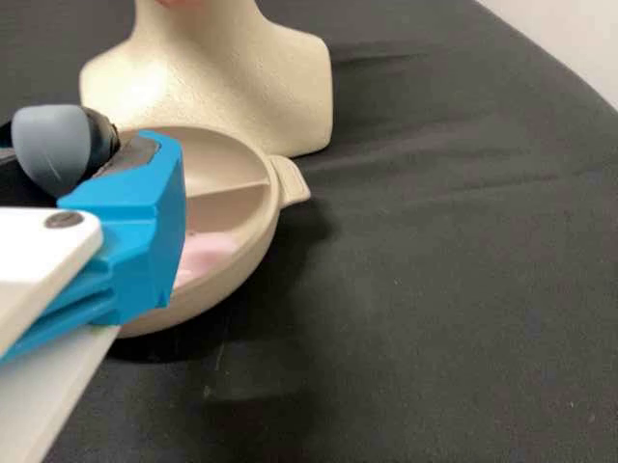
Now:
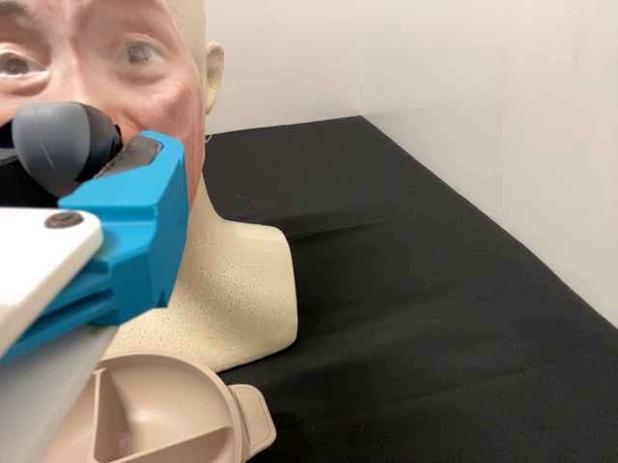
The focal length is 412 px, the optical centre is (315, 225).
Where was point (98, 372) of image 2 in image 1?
hidden
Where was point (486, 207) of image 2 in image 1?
[542, 42]
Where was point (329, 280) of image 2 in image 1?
[364, 99]
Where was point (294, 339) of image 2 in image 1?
[326, 141]
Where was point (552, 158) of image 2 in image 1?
out of view
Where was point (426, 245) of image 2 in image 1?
[470, 75]
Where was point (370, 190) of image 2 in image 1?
[415, 23]
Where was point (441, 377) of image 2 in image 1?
[468, 180]
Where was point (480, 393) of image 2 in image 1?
[505, 193]
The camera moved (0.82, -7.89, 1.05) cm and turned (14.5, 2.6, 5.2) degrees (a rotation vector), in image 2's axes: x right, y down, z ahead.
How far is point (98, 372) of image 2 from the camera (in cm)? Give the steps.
Same point in image 1: hidden, so can't triangulate
Depth by eye ≈ 30.0 cm
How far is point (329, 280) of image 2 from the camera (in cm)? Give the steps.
Same point in image 1: (364, 99)
Lens distortion: small
With the camera's turn undone = (364, 99) rotated by (-14.5, -2.6, -5.2) degrees = (337, 204)
Shift in y = 204 - 280 = -76 px
Pixels from centre = 204 - 225 = -21 px
Depth = (focal length * move down - pixels from centre * move ahead) / shift = (412 * (-7.89) - (-21) * 1.05) / (-76) = (-3250.68 - (-22.05)) / (-76) = -3228.63 / (-76) = 42.5 cm
